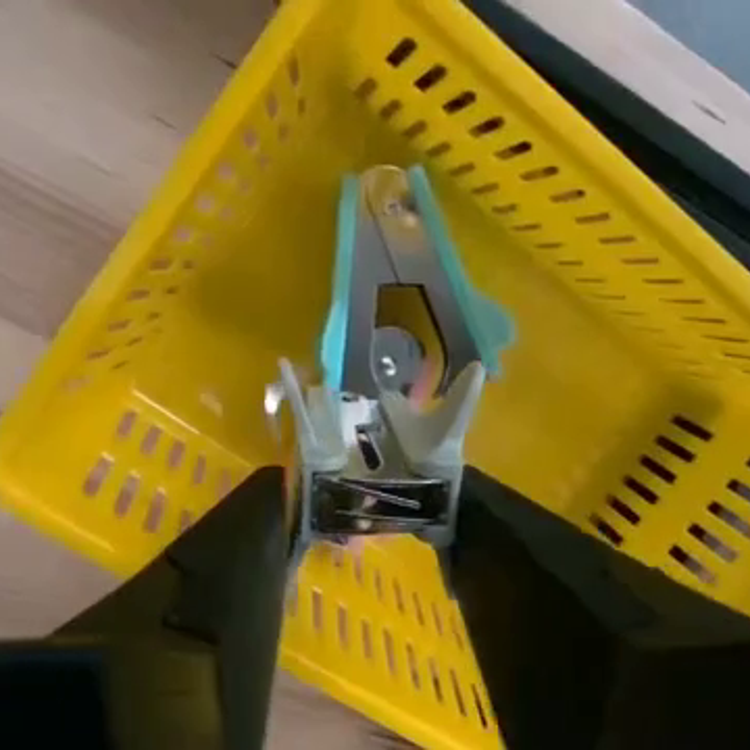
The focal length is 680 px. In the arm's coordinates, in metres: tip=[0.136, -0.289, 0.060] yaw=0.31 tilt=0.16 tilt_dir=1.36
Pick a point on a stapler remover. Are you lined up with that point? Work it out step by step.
Stapler remover: at (365, 484)
Going straight down, the gripper lands at: (375, 490)
Error right in the image ~ -0.004 m
Error up in the image ~ 0.007 m
Image right, in the arm's axes = (cos(yaw), sin(yaw)) = (cos(0.31), sin(0.31)) = (0.952, 0.305)
Image up, in the arm's axes = (-sin(yaw), cos(yaw)) = (-0.305, 0.952)
Move = error right * image right + error up * image up = -0.004 * (0.952, 0.305) + 0.007 * (-0.305, 0.952) = (-0.006, 0.005) m
Goal = tip + move = (0.136, -0.289) + (-0.006, 0.005) = (0.130, -0.284) m
Length of the move = sqrt((-0.006)**2 + 0.005**2) = 0.008 m
Lined up (within 0.02 m)? 0.008 < 0.02, so yes
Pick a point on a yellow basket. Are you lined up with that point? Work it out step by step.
Yellow basket: at (173, 355)
Going straight down, the gripper lands at: (375, 490)
Error right in the image ~ -0.040 m
Error up in the image ~ 0.010 m
Image right, in the arm's axes = (cos(yaw), sin(yaw)) = (cos(0.31), sin(0.31)) = (0.952, 0.305)
Image up, in the arm's axes = (-sin(yaw), cos(yaw)) = (-0.305, 0.952)
Move = error right * image right + error up * image up = -0.040 * (0.952, 0.305) + 0.010 * (-0.305, 0.952) = (-0.041, -0.003) m
Goal = tip + move = (0.136, -0.289) + (-0.041, -0.003) = (0.095, -0.292) m
Length of the move = sqrt((-0.041)**2 + (-0.003)**2) = 0.041 m
Lined up (within 0.02 m)? 0.041 >= 0.02, so no
